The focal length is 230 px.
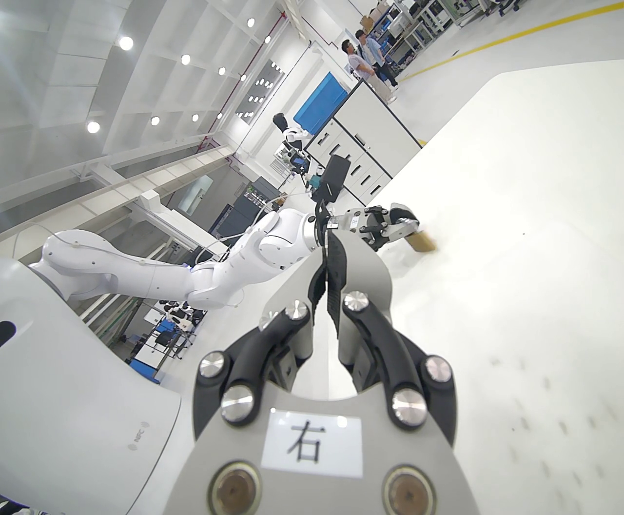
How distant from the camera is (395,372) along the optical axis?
6.6 cm

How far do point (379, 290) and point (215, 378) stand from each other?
0.06 metres

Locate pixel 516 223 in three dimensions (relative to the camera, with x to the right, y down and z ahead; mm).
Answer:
(226, -19, 262)

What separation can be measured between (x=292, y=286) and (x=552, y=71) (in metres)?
0.55

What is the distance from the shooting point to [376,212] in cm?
37.1

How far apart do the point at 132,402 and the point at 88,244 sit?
0.32m

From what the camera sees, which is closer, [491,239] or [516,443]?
[516,443]

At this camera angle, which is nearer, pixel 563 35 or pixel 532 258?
pixel 532 258

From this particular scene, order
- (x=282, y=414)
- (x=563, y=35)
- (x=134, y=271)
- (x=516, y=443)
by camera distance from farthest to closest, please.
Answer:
(x=563, y=35), (x=134, y=271), (x=516, y=443), (x=282, y=414)

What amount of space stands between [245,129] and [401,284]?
20.965 ft

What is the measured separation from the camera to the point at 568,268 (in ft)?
0.63

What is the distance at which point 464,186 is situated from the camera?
0.38 metres

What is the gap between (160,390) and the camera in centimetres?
39.0

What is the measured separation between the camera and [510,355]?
19.0cm

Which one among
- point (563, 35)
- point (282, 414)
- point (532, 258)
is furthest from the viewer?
point (563, 35)

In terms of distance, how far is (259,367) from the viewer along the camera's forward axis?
0.223 ft

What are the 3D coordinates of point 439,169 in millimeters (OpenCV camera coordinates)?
(244, -142, 466)

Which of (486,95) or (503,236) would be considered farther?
(486,95)

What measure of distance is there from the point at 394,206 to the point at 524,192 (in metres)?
0.16

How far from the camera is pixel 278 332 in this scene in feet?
0.25

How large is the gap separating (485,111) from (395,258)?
13.62 inches

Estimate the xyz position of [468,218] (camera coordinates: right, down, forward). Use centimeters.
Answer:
(21.2, -3.1, 32.7)

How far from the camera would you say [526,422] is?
0.507 ft
